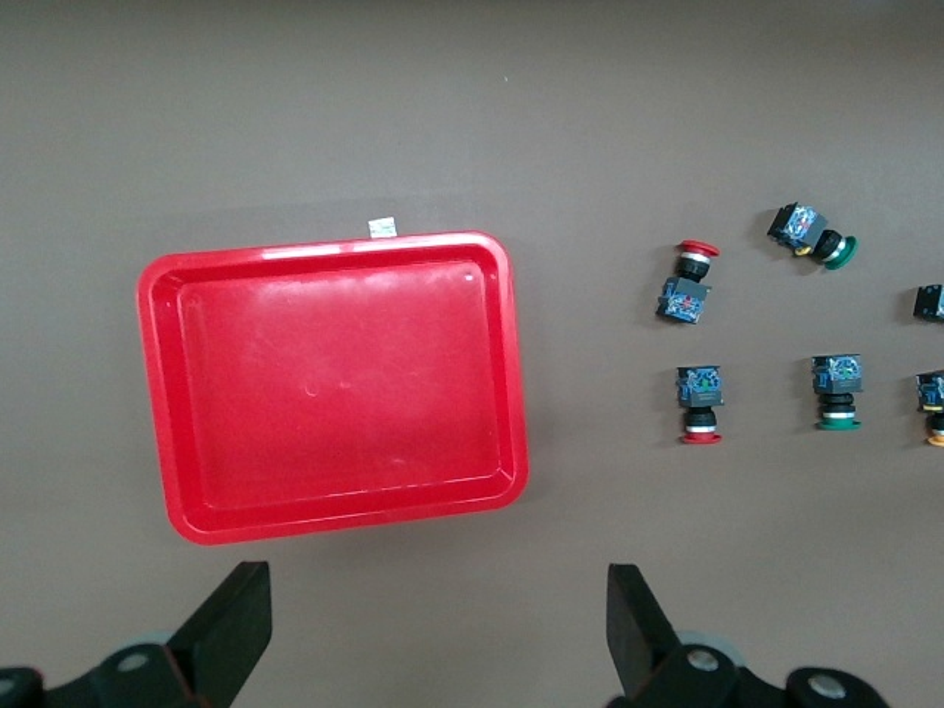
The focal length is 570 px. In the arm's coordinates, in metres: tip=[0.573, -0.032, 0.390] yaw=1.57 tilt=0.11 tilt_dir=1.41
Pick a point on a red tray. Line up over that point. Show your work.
Red tray: pixel (332, 384)
Where the gripper would land: (422, 381)
Gap right in the image ≈ -0.088 m
Gap up in the image ≈ 0.001 m
Image right, in the arm's axes = (cos(yaw), sin(yaw)) = (cos(1.57), sin(1.57)) = (0.001, 1.000)
Image up, in the arm's axes = (-sin(yaw), cos(yaw)) = (-1.000, 0.001)
Move = gap right · image right + gap up · image up = -0.088 · (0.001, 1.000) + 0.001 · (-1.000, 0.001) = (-0.001, -0.088) m
New position = tip + move = (0.573, -0.032) + (-0.001, -0.088) = (0.572, -0.120) m
Distance to move = √((-0.001)² + (-0.088)²) = 0.088 m
Already lined up (within 0.02 m)? 0.088 ≥ 0.02, so no
